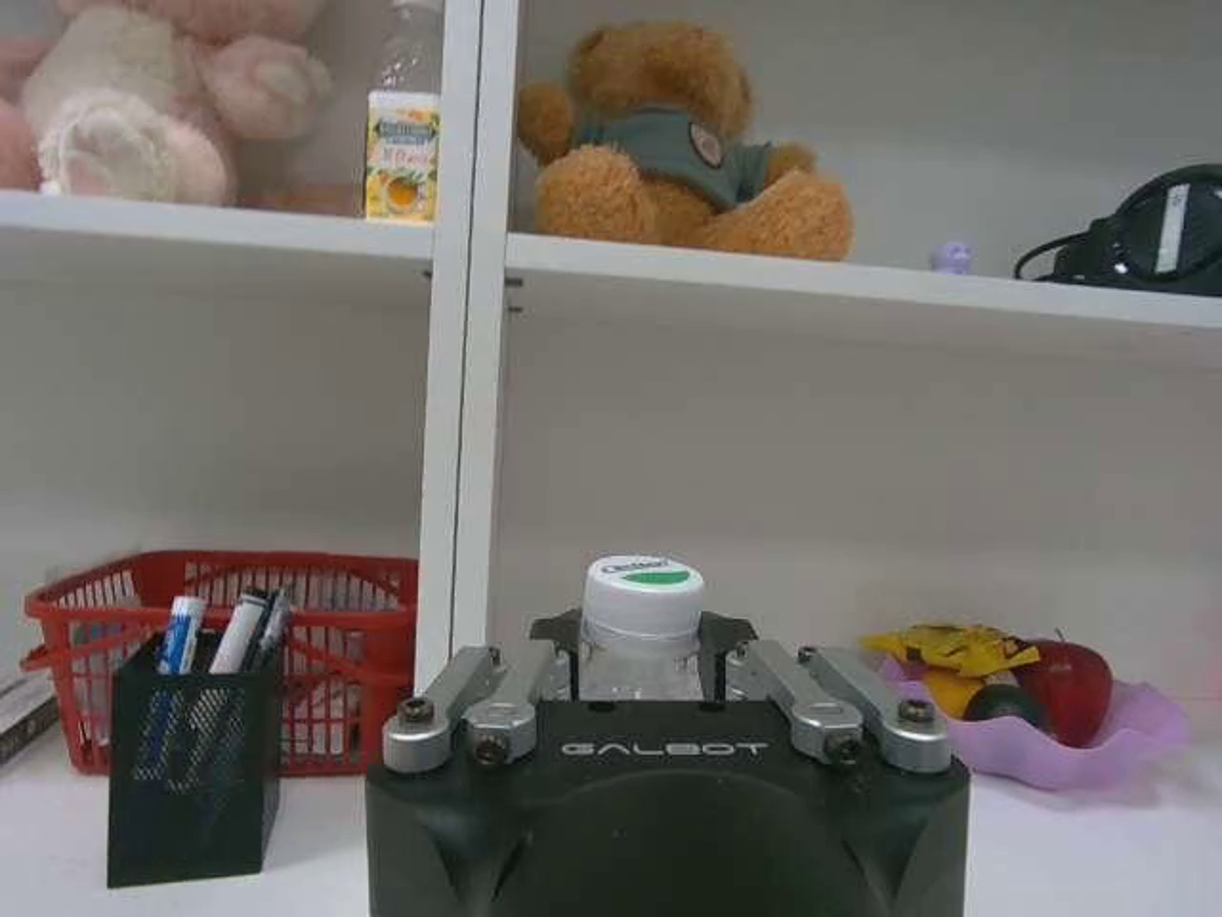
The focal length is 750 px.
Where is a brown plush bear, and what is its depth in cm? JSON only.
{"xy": [659, 148], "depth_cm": 51.5}
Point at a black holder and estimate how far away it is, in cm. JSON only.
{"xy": [193, 736], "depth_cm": 37.5}
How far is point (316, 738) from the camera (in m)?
0.48
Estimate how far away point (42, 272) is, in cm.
52.6
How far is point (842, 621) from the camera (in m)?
0.69
